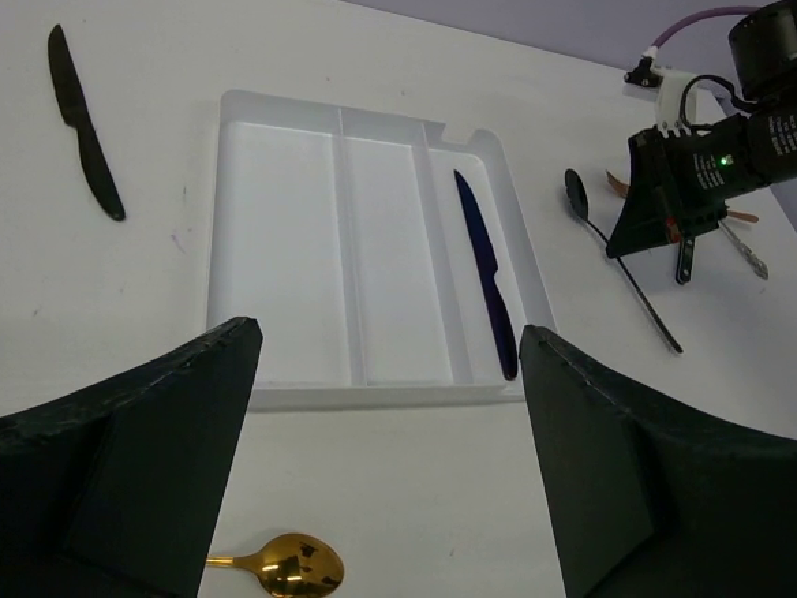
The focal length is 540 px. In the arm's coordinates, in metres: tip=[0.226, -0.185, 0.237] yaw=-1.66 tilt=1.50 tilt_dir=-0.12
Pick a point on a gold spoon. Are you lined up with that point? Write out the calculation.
Gold spoon: at (294, 567)
Spot straight below the gripper: (263, 502)
Offset right in the image ≈ 0.021 m
Offset up in the image ≈ -0.034 m
Image right, in the arm's axes = (cos(yaw), sin(yaw)) = (cos(-1.66), sin(-1.66)) = (-0.089, -0.996)
Image up, in the arm's axes = (-sin(yaw), cos(yaw)) = (0.996, -0.089)
Move = offset right × image right + offset up × image up = 0.021 × (-0.089, -0.996) + (-0.034) × (0.996, -0.089) = (-0.036, -0.018) m
Target = tip + move = (0.226, -0.185) + (-0.036, -0.018) = (0.190, -0.203) m
Length of the move = √((-0.036)² + (-0.018)²) = 0.040 m
Lined up (within 0.02 m)? 0.040 ≥ 0.02, so no
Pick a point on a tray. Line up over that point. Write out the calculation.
Tray: at (343, 246)
Spot straight below the gripper: (263, 502)
Offset right in the image ≈ 0.032 m
Offset up in the image ≈ 0.198 m
Image right, in the arm's axes = (cos(yaw), sin(yaw)) = (cos(-1.66), sin(-1.66)) = (-0.089, -0.996)
Image up, in the arm's axes = (-sin(yaw), cos(yaw)) = (0.996, -0.089)
Move = offset right × image right + offset up × image up = 0.032 × (-0.089, -0.996) + 0.198 × (0.996, -0.089) = (0.194, -0.049) m
Target = tip + move = (0.226, -0.185) + (0.194, -0.049) = (0.420, -0.234) m
Length of the move = √(0.194² + (-0.049)²) = 0.200 m
Lined up to begin with (within 0.02 m)? 0.200 ≥ 0.02, so no
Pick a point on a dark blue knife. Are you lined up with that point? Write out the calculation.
Dark blue knife: at (485, 257)
Spot straight below the gripper: (263, 502)
Offset right in the image ≈ 0.159 m
Offset up in the image ≈ 0.217 m
Image right, in the arm's axes = (cos(yaw), sin(yaw)) = (cos(-1.66), sin(-1.66)) = (-0.089, -0.996)
Image up, in the arm's axes = (-sin(yaw), cos(yaw)) = (0.996, -0.089)
Move = offset right × image right + offset up × image up = 0.159 × (-0.089, -0.996) + 0.217 × (0.996, -0.089) = (0.202, -0.178) m
Target = tip + move = (0.226, -0.185) + (0.202, -0.178) = (0.428, -0.363) m
Length of the move = √(0.202² + (-0.178)²) = 0.269 m
Lined up (within 0.02 m)? 0.269 ≥ 0.02, so no
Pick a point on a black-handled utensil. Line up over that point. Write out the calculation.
Black-handled utensil: at (67, 85)
Spot straight below the gripper: (263, 502)
Offset right in the image ≈ -0.205 m
Offset up in the image ≈ 0.299 m
Image right, in the arm's axes = (cos(yaw), sin(yaw)) = (cos(-1.66), sin(-1.66)) = (-0.089, -0.996)
Image up, in the arm's axes = (-sin(yaw), cos(yaw)) = (0.996, -0.089)
Move = offset right × image right + offset up × image up = -0.205 × (-0.089, -0.996) + 0.299 × (0.996, -0.089) = (0.316, 0.178) m
Target = tip + move = (0.226, -0.185) + (0.316, 0.178) = (0.542, -0.007) m
Length of the move = √(0.316² + 0.178²) = 0.363 m
Lined up to begin with (within 0.02 m)? 0.363 ≥ 0.02, so no
